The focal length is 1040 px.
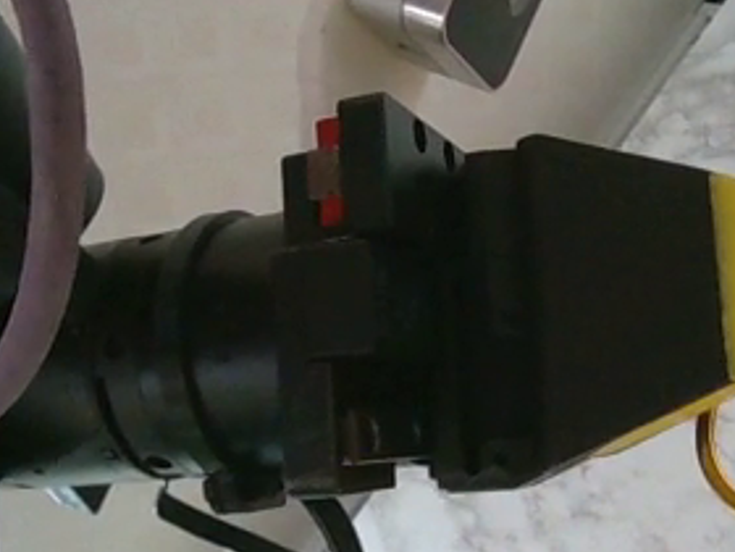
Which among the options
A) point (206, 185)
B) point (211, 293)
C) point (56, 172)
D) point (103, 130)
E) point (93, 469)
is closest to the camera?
point (56, 172)

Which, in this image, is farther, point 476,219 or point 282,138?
point 282,138

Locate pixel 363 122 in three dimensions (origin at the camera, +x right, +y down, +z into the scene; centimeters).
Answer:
(-0.1, -2.5, 17.4)

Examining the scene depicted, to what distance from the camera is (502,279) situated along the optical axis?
185 millimetres

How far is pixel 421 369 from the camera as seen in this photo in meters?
0.19

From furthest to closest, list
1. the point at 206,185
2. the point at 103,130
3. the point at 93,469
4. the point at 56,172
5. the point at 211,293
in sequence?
the point at 206,185 > the point at 103,130 > the point at 93,469 > the point at 211,293 > the point at 56,172

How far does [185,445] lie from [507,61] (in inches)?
4.15

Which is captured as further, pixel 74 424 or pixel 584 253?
pixel 74 424

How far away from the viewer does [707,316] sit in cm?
17.0

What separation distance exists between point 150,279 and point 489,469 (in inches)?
3.18

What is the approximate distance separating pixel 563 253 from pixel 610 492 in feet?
1.45

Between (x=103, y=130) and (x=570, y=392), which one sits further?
(x=103, y=130)

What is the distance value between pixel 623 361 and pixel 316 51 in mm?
84

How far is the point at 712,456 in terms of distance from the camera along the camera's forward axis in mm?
212

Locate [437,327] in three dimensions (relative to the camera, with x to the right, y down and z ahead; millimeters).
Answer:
(13, 9, 187)

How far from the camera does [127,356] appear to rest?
213mm

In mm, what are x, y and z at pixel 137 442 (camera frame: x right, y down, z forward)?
(-48, 35, 219)

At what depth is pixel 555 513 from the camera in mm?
608

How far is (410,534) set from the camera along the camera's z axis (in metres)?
0.68

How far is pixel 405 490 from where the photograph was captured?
2.313 feet

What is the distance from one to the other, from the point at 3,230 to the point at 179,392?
1.78 inches

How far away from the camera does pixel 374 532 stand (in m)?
0.70

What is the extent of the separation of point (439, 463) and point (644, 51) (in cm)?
70.4
